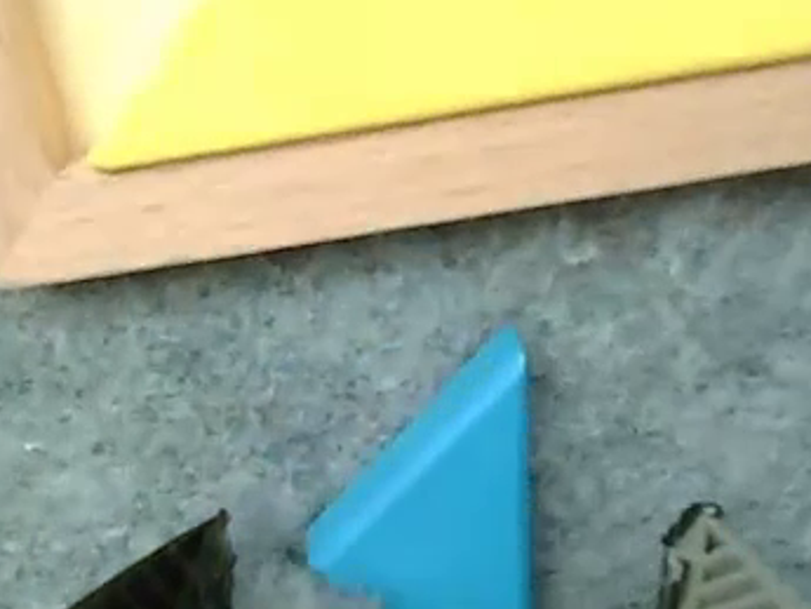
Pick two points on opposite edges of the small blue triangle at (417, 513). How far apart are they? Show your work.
Actual size: about 2.4 cm
Endpoints: (317, 515), (531, 512)
Size in the image = sqrt((531 - 317)^2 + (515 - 512)^2) = 214 px
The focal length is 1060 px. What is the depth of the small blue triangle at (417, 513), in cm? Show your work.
Distance = focal length * actual size / size in the image = 1060 * 2.4 / 214 = 11.9 cm
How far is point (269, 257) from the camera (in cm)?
10.9
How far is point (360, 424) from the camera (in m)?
0.12
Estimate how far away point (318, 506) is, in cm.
12.3
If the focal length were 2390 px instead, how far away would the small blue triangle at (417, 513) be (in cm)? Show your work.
Distance = focal length * actual size / size in the image = 2390 * 2.4 / 214 = 26.8 cm
